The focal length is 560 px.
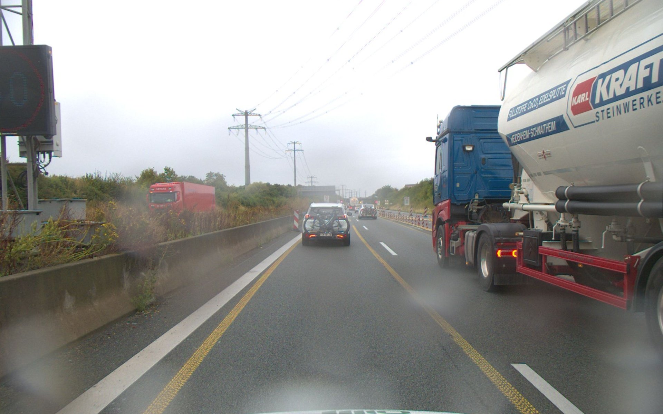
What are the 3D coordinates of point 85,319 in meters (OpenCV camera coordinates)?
(-2.85, 1.26, 6.32)

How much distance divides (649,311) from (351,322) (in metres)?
3.48

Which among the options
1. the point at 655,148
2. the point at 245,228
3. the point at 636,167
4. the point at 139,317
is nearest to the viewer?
the point at 655,148

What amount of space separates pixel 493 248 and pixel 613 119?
173 inches

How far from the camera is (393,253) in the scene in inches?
706

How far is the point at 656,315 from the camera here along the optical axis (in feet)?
16.4

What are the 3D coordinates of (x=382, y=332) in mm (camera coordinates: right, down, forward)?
(556, 1491, 6748)

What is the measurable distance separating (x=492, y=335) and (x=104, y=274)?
16.1ft

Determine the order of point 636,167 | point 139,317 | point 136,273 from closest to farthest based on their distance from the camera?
point 636,167, point 139,317, point 136,273

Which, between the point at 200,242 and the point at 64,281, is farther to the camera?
the point at 200,242

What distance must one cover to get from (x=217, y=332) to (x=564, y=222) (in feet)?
16.2

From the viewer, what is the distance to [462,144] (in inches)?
498

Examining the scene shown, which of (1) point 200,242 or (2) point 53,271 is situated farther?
(1) point 200,242

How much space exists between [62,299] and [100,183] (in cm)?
6816

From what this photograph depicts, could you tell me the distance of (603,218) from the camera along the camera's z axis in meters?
7.07

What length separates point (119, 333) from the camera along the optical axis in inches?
260

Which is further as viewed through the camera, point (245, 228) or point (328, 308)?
point (245, 228)

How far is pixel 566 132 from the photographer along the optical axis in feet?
22.6

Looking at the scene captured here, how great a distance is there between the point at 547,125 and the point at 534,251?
172 centimetres

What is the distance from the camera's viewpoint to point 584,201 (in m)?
6.47

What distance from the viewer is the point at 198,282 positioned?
427 inches

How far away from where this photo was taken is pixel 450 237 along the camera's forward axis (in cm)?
1297

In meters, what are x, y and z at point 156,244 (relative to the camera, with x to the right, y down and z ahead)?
(-3.06, 0.66, 9.46)
